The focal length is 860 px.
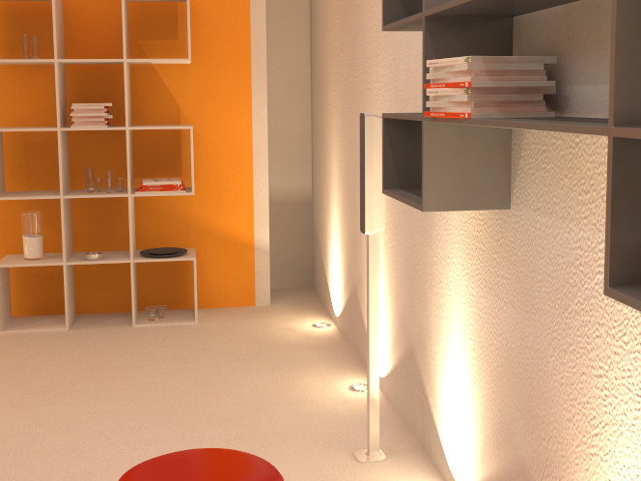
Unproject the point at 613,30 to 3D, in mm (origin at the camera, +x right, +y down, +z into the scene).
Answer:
(444, -318, 1288)

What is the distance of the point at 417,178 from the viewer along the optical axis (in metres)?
2.83

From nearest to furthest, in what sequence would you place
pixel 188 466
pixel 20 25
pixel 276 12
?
pixel 188 466 → pixel 20 25 → pixel 276 12

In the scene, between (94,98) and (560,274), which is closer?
(560,274)

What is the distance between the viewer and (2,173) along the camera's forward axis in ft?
17.2

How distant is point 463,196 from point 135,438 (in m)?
1.88

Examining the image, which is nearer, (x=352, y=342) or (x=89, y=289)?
(x=352, y=342)

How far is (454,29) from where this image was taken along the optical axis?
7.51 feet

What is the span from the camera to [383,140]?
2.79m

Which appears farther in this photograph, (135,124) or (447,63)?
(135,124)

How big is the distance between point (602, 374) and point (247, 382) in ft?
8.27

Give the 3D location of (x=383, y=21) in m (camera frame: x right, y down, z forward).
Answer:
(0.20, -0.70, 2.73)

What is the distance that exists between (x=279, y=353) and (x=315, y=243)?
143 cm

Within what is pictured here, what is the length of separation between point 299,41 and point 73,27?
158cm

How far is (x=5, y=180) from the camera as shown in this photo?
5.35m

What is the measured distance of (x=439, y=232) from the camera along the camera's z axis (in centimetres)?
307

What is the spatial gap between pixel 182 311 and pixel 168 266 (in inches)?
12.4

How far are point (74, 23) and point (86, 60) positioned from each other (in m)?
0.48

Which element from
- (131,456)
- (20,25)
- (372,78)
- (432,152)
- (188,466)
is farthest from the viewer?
(20,25)

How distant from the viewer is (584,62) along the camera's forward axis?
6.30ft

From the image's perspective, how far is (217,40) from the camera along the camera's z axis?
17.8 feet

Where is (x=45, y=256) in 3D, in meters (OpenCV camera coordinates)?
(-1.71, 0.10, 5.31)

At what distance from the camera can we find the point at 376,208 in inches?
125
